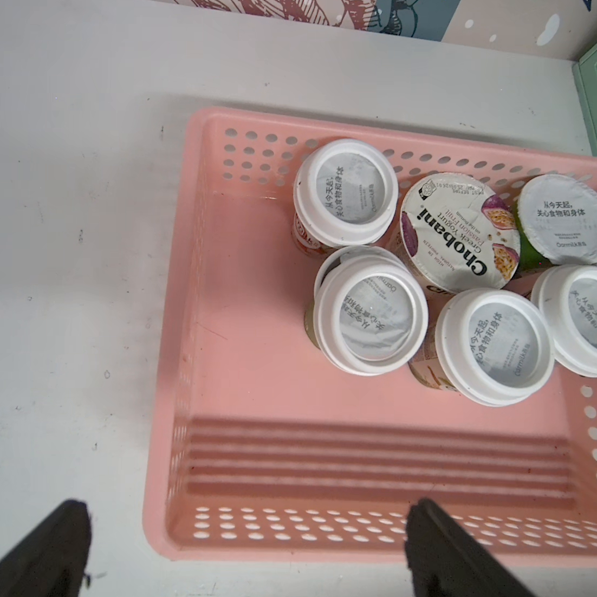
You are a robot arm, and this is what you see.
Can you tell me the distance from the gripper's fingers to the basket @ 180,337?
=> roughly 0.122 m
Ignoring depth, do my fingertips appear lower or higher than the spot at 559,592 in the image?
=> higher
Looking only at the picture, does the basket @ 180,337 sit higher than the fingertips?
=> yes
